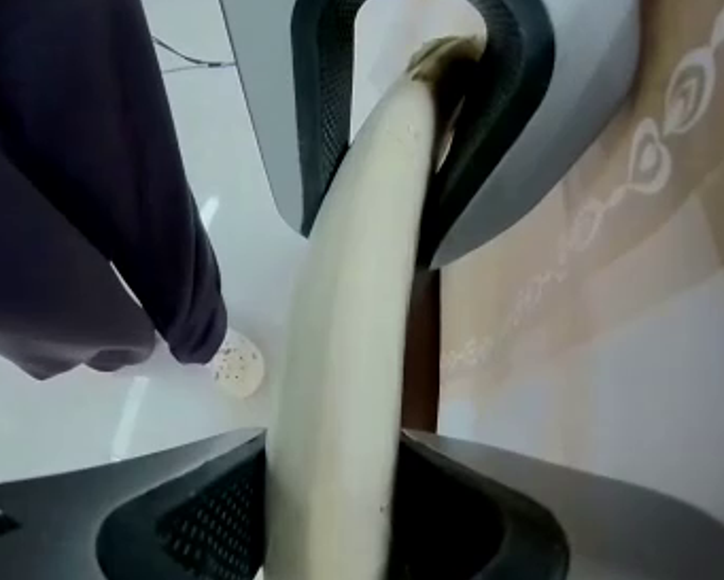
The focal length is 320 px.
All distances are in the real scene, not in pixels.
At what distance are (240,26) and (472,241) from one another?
0.095m

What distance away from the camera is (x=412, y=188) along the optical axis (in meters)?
0.083

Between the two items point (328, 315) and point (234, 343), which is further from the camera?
point (234, 343)

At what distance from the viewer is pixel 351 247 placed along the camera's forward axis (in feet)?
0.268

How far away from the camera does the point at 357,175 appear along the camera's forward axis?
0.314 feet

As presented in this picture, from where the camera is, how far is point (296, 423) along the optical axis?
75mm

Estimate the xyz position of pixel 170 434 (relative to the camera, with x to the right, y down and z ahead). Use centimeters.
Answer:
(-43.1, 33.6, 62.4)

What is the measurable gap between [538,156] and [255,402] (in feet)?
2.378

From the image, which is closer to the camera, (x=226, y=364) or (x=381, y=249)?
(x=381, y=249)

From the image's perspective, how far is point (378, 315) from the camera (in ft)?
0.265

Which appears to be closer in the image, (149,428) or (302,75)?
(302,75)

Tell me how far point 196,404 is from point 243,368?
165 mm

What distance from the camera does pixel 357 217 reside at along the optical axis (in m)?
0.077

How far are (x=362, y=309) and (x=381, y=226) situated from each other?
0.022 meters

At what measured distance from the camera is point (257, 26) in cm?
6.7

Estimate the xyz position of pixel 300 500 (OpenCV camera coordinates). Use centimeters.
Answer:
(-1.4, 5.0, 6.7)

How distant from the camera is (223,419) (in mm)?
659

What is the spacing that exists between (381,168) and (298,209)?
0.038 metres

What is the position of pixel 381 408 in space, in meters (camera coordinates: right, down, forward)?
(0.005, 0.028, 0.073)

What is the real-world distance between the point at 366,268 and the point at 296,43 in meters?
0.064

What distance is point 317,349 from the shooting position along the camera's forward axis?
0.078m
